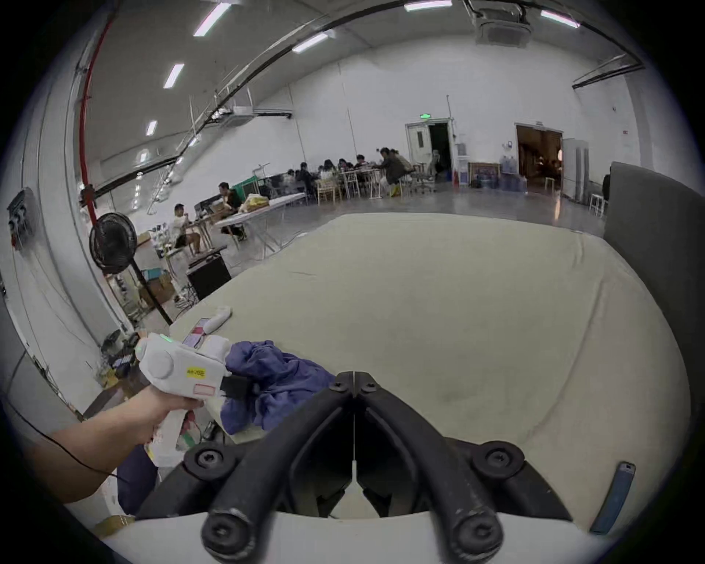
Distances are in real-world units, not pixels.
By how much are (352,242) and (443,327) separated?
0.68 metres

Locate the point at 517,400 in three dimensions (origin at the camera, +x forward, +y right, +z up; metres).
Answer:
(0.258, 0.296, -0.212)

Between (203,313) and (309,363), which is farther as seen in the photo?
(203,313)

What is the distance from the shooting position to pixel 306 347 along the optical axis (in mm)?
490

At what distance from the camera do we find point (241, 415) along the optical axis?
0.33 metres

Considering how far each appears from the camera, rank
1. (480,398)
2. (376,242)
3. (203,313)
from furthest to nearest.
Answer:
(376,242), (203,313), (480,398)

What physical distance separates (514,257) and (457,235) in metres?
0.30

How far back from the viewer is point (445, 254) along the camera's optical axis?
756 millimetres

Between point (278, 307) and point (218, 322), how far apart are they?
239 millimetres

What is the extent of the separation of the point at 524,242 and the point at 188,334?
1.43 meters

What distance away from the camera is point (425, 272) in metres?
0.67

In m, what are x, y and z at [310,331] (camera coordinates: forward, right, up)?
(0.537, -0.110, -0.129)

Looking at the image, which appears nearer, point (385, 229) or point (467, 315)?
point (467, 315)

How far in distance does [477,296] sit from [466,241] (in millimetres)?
415

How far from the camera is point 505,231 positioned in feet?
2.82

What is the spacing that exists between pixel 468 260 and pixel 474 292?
0.20 m

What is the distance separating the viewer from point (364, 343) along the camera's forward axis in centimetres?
47.0

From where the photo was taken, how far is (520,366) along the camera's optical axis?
310 millimetres

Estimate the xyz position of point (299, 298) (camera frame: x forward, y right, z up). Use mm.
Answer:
(681, -177, -55)

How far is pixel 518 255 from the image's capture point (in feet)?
2.13

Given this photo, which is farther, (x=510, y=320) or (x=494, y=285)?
(x=494, y=285)

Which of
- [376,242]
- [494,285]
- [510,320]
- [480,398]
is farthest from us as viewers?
[376,242]

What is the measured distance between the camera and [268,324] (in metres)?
0.59
